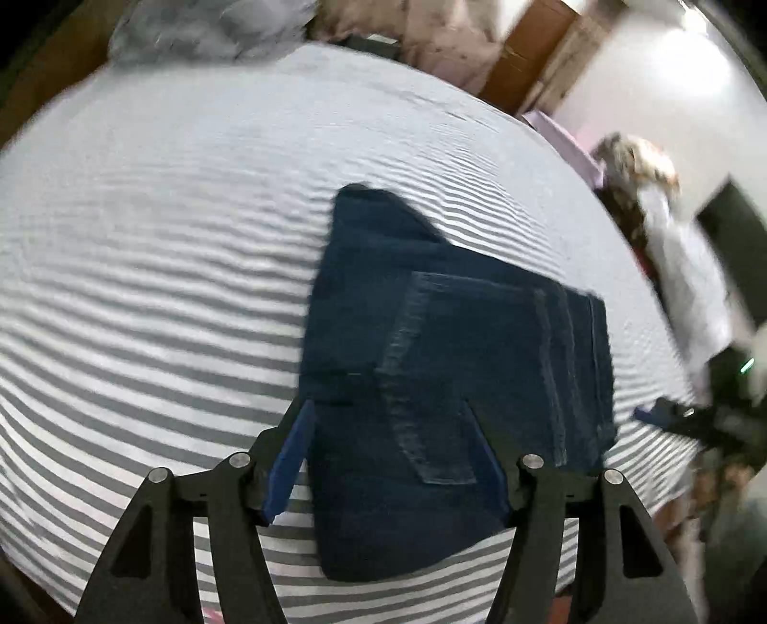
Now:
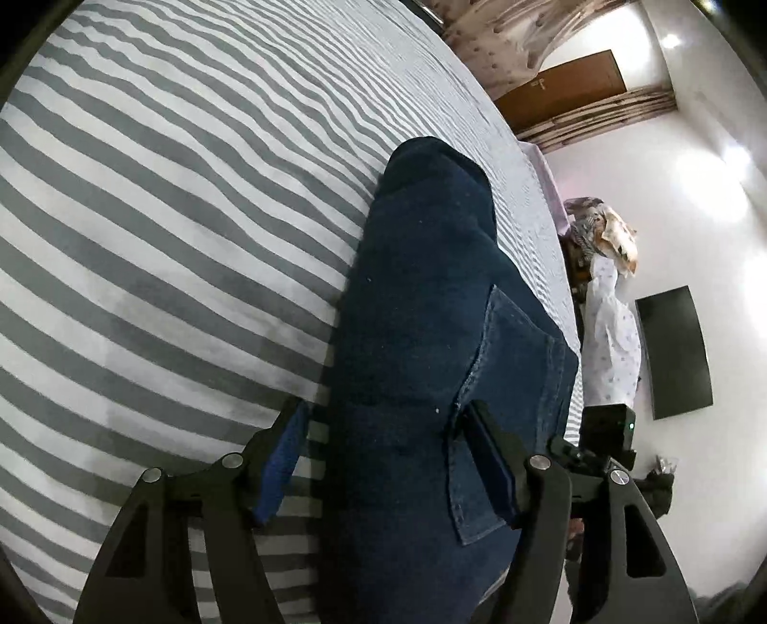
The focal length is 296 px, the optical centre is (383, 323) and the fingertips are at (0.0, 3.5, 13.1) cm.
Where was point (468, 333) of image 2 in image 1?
[376, 317]
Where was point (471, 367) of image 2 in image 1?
[392, 340]
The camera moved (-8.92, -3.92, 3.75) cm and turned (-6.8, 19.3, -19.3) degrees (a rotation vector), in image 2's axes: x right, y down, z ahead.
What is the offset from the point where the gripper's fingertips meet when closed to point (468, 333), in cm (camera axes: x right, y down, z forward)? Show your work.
Match in image 1: (376, 317)
Lens distortion: small
Corrected for the turn = (376, 317) rotated by (6.8, -19.3, 19.3) degrees = (282, 261)
Shift in x = 282 - 468 = -186 px
Pixels from centre = 282 - 383 = -101 px
Depth = (focal length × move right - pixels from centre × move ahead) / shift = (296 × (-8.92) - (-101) × 3.75) / (-186) = (-2640.32 - (-378.75)) / (-186) = -2261.57 / (-186) = 12.2 cm
Right of the camera = (x - centre x) × depth / focal length = (468 - 383) × 12.2 / 296 = 3.5 cm
Down from the camera = (y - centre y) × depth / focal length = (333 - 323) × 12.2 / 296 = 0.4 cm
From the fingertips = (right, down, depth) - fingertips = (3.5, 0.4, 12.2) - (0.0, 3.5, 13.1) = (3.5, -3.1, -0.9) cm
Is that point where the fingertips would close? no
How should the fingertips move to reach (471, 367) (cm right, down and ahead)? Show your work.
Match in image 1: (392, 340)
Lens distortion: small
Corrected for the turn = (392, 340) rotated by (6.8, -19.3, 19.3) degrees = (291, 290)
Shift in x = 291 - 471 = -180 px
Pixels from centre = 291 - 383 = -92 px
Depth = (focal length × move right - pixels from centre × move ahead) / shift = (296 × (-8.92) - (-92) × 3.75) / (-180) = (-2640.32 - (-345)) / (-180) = -2295.32 / (-180) = 12.8 cm
Right of the camera ≈ 4.0 cm
Down from the camera ≈ 2.0 cm
From the fingertips = (right, down, depth) - fingertips = (4.0, 2.0, 12.8) - (0.0, 3.5, 13.1) = (4.0, -1.5, -0.3) cm
Is that point where the fingertips would close? maybe
